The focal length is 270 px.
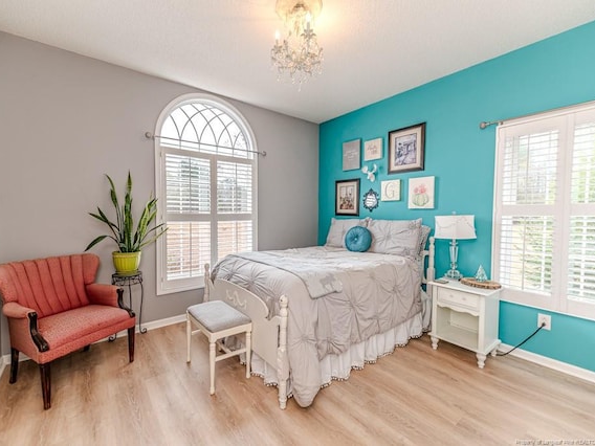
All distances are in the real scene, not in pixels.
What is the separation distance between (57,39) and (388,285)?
144 inches

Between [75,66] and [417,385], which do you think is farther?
[75,66]

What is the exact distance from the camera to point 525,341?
2.48 metres

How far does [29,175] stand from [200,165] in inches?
60.5

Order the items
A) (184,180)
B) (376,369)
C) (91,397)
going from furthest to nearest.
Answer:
(184,180) → (376,369) → (91,397)

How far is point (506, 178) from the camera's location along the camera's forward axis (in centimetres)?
258

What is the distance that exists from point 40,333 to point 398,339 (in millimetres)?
2887

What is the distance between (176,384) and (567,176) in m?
3.47

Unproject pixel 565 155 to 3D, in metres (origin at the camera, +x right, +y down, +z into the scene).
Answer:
(2.17, -0.55, 2.26)

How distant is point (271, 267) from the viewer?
2.25m

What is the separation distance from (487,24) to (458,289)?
2.17 m

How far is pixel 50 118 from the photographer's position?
2.45 meters

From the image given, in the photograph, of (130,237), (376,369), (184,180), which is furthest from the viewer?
(184,180)

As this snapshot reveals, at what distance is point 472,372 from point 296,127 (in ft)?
12.1

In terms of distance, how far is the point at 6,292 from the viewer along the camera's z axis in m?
1.95

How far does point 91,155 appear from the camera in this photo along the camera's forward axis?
264 centimetres

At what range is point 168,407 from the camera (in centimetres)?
179

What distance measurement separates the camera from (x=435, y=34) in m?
2.27

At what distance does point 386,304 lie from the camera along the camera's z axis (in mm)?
2500

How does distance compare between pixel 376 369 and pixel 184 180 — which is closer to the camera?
pixel 376 369

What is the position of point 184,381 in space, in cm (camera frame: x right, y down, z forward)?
(-87, 122, 208)

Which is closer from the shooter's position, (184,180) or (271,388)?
(271,388)

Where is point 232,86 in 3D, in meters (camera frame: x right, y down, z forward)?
(-0.77, -1.60, 3.18)
